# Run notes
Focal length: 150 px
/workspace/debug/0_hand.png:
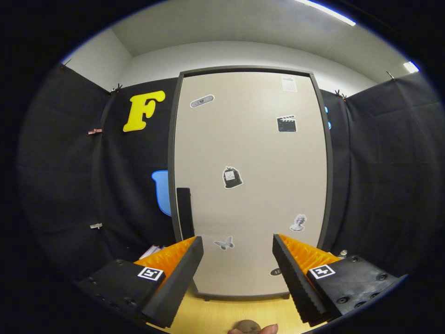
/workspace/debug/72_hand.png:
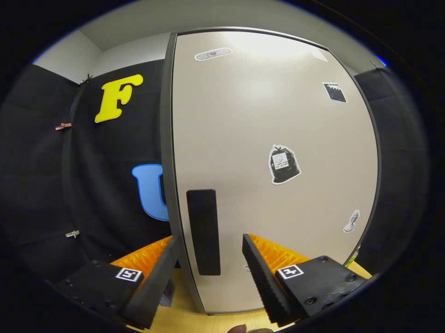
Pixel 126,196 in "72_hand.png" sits 59.5 centimeters from the camera.
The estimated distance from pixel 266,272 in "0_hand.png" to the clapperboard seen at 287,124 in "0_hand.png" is 46.9 centimeters.
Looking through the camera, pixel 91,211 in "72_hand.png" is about 53.6 centimeters away.
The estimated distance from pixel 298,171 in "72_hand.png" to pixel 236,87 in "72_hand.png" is 15.3 centimeters.
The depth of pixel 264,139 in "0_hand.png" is 32.0 centimeters.
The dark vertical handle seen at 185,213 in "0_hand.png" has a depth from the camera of 32.7 centimeters.
